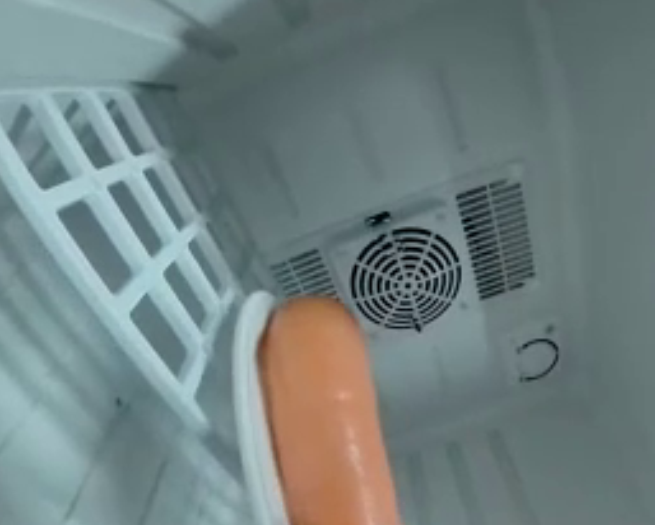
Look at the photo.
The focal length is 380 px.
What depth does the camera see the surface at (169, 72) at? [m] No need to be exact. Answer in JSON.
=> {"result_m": 0.17}
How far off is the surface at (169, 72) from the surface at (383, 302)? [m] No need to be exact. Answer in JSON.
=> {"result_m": 0.20}
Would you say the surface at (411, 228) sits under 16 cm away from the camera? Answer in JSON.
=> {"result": false}
